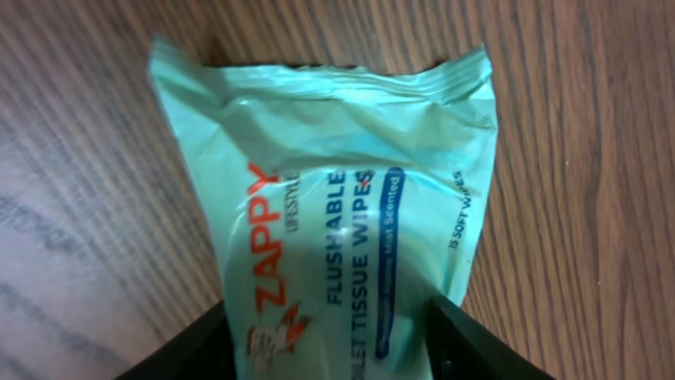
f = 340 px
In this image, the depth of point x=610, y=269 is roughly 141mm.
The distance between the lens and point x=240, y=39 is 87mm.
Point x=240, y=39 lies at a distance from point x=250, y=241 of about 52mm.
How much farther point x=657, y=124 is than point x=162, y=170 from the camera: 36mm.
The range from the camera to point x=250, y=241 is 71mm.
Point x=657, y=124 and point x=162, y=170 are 171mm apart.
